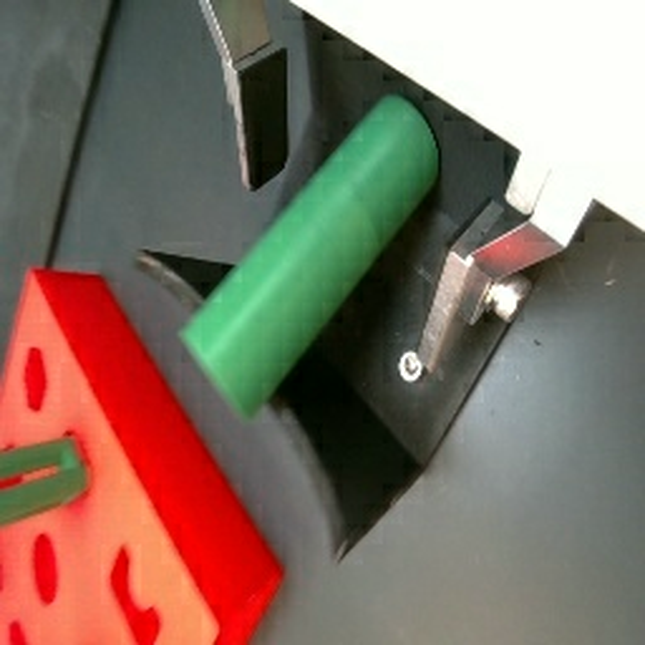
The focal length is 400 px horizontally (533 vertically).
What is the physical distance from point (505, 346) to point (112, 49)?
0.325m

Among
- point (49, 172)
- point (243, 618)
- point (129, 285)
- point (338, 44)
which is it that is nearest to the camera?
point (338, 44)

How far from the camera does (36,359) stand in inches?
11.09

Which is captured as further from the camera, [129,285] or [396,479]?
[129,285]

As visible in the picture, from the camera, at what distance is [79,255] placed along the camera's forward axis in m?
0.333

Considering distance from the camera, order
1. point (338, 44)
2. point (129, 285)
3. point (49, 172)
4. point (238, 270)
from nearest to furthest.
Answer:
point (238, 270) → point (338, 44) → point (129, 285) → point (49, 172)

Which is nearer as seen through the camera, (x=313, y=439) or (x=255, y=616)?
(x=313, y=439)

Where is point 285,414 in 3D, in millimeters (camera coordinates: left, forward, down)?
(10, 142, 24)

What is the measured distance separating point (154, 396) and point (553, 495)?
221 mm

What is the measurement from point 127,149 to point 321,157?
7.09 inches

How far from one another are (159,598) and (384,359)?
5.63 inches

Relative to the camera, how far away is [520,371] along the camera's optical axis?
15.3 centimetres

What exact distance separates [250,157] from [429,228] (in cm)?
7.9

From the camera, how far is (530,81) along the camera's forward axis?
0.062 metres

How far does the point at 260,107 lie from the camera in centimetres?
15.7

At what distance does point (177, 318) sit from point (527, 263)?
219 millimetres

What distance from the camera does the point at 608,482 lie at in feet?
0.453

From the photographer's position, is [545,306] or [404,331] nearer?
[545,306]

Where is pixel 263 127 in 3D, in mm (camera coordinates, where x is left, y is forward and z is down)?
(21, 163, -62)

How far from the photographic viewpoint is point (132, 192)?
29.2cm

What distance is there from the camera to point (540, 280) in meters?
0.149

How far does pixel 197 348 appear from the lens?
121 mm

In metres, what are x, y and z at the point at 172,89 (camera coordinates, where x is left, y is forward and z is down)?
(0.097, 0.267, -0.120)
